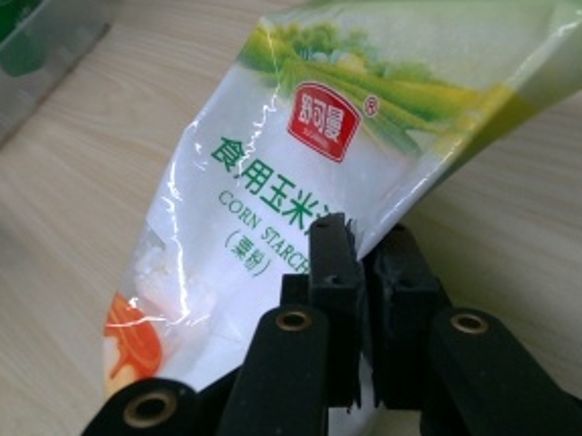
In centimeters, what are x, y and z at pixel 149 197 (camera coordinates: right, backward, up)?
(-8.5, -27.0, 1.2)

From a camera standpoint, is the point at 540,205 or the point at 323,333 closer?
the point at 323,333

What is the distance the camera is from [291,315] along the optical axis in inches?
2.83

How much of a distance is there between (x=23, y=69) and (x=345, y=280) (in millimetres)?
388

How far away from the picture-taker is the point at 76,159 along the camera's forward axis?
324 millimetres

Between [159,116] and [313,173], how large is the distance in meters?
0.206

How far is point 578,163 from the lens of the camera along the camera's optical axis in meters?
0.171

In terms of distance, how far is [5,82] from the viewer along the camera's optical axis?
35.7 centimetres

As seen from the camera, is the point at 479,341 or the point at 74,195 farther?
the point at 74,195

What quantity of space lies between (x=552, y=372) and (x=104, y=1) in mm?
496

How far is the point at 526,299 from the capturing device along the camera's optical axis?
0.510 ft

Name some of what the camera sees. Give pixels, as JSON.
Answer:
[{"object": "corn starch bag", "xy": [288, 177]}]

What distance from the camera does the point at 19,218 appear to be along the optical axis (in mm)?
315

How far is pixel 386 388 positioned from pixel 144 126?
27.7 centimetres

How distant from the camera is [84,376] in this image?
0.221 metres

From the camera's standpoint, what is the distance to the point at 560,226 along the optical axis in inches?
6.40

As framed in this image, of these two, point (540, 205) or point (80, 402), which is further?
point (80, 402)

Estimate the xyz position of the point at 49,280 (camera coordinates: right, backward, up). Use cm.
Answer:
(-14.3, -26.8, -3.7)
